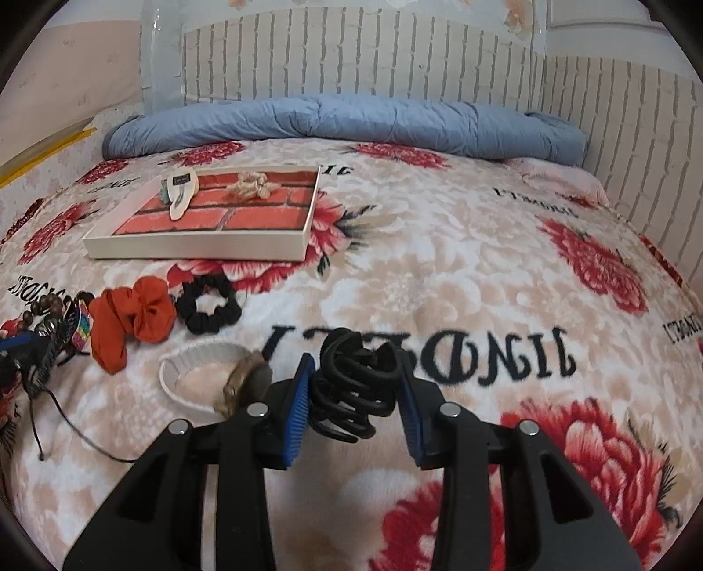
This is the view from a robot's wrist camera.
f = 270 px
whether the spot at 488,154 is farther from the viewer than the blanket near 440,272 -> Yes.
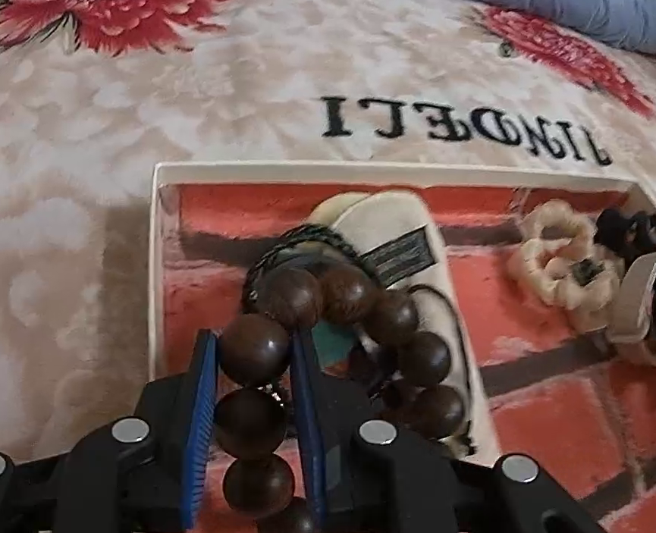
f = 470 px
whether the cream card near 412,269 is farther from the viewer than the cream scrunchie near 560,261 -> No.
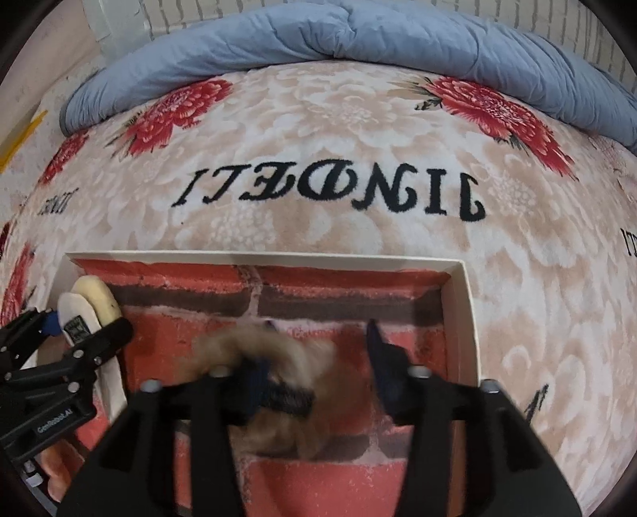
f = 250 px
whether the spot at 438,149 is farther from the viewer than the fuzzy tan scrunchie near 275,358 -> Yes.
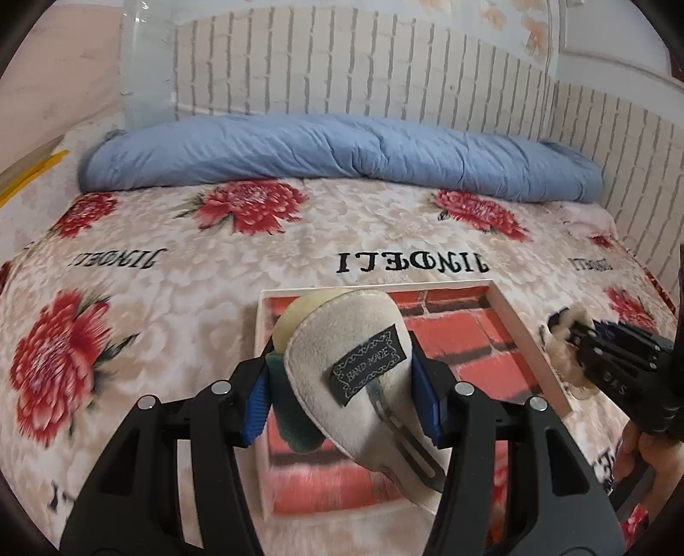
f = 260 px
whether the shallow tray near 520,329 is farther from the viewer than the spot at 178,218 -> No.
